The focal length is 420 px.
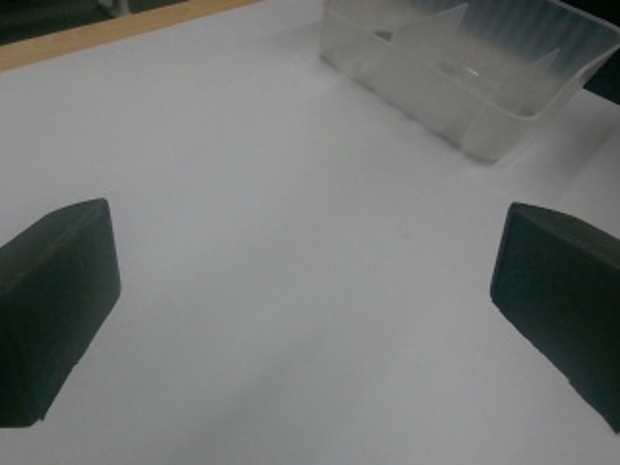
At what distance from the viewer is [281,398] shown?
0.211m

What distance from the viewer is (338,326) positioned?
245mm

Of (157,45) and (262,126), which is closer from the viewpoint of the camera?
(262,126)

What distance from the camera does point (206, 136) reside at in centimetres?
32.8

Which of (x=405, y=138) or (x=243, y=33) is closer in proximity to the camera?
(x=405, y=138)

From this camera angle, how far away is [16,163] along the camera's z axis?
27.0 centimetres

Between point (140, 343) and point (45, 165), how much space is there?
0.153 m

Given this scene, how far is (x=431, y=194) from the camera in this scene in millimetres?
338

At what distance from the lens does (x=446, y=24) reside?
0.434 meters

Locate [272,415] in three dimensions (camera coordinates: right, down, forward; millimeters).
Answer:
(-19, 90, 205)

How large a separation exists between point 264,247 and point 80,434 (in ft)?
0.466

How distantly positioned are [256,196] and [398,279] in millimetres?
112

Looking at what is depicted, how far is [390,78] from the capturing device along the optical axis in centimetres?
39.1

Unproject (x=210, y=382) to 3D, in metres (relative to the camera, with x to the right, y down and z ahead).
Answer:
(-0.050, 0.076, 0.208)

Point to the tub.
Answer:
(487,88)

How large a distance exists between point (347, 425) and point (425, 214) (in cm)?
17.0

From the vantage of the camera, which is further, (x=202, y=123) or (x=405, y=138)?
(x=405, y=138)

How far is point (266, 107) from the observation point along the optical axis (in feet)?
1.212
